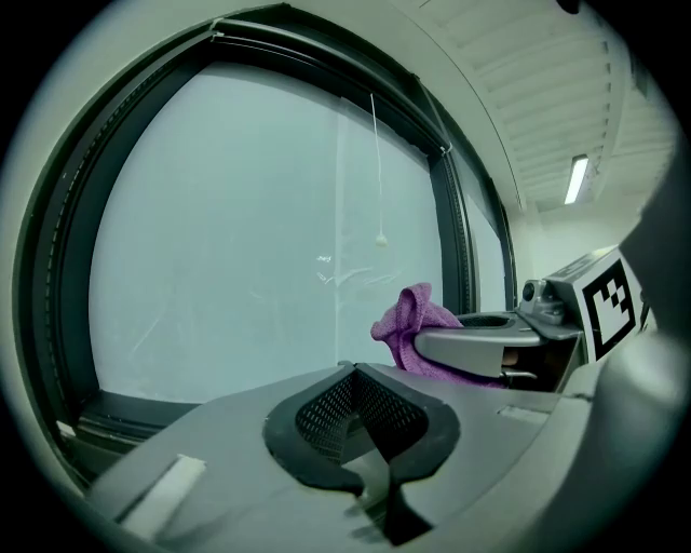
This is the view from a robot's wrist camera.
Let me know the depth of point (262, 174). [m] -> 0.221 meters.
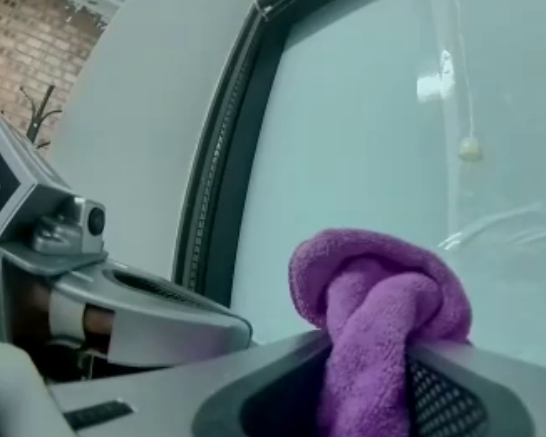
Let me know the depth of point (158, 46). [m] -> 0.530 meters.
